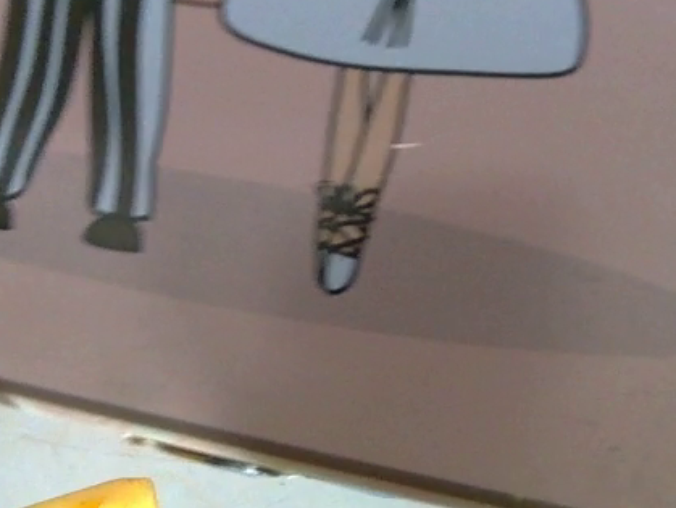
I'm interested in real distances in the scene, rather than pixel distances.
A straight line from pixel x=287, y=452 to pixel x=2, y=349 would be 32 millimetres long.
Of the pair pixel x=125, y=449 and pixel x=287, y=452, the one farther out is pixel x=125, y=449.
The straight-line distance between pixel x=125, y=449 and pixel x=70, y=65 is 111 millimetres.
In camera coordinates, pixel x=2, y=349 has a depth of 64 millimetres.
